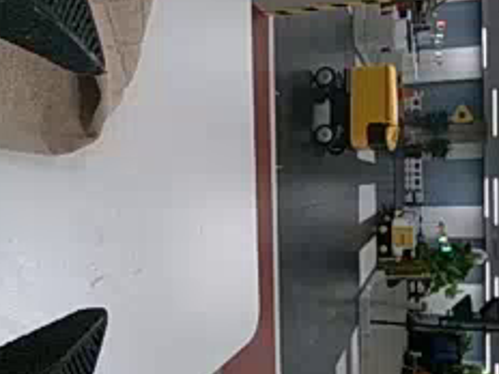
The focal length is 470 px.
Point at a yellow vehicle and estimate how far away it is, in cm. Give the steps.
Pixel: (355, 117)
Endpoints: (354, 70), (357, 150)
Size in the image = √((357 - 354)² + (150 - 70)²) = 80 px
Actual size ≈ 71.2 cm
Distance = focal length × actual size / size in the image = 470 × 71.2 / 80 = 418.3 cm
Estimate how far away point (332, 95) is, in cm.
433.5
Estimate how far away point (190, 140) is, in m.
0.476
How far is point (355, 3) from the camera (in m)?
2.844
